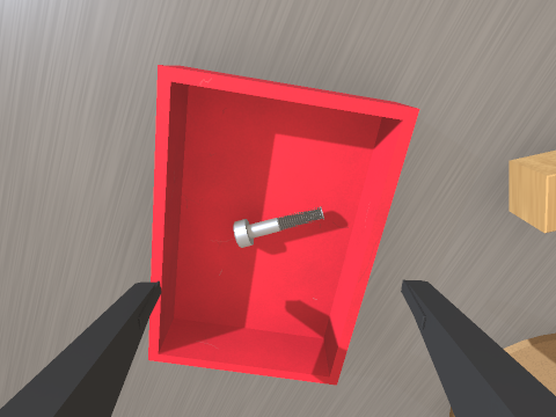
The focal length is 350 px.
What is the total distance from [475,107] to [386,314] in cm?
10.1

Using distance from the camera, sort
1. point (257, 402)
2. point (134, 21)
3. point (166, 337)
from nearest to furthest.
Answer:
1. point (134, 21)
2. point (166, 337)
3. point (257, 402)

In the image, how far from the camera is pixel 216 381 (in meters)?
0.191

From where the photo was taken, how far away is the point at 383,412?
19.8 centimetres

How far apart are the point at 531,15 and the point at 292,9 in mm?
84

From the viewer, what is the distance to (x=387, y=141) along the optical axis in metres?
0.125

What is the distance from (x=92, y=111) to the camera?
0.456ft

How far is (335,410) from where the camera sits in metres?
0.198

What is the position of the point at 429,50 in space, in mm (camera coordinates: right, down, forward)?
(55, -58, 130)

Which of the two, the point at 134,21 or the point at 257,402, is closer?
the point at 134,21

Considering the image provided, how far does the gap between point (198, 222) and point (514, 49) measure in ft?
0.456

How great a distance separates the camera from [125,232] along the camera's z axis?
15.8cm

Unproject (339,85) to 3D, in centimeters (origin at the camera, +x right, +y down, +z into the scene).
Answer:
(2.3, -4.7, 13.5)

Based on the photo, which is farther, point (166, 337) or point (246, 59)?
point (166, 337)

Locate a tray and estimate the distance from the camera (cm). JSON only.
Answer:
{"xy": [258, 178], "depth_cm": 14.5}

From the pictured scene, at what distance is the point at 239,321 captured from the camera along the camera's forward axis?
172mm

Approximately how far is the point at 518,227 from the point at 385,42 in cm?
9.9

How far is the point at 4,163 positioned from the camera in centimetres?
14.7

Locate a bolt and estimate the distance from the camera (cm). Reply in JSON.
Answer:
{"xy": [277, 224], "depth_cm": 14.4}
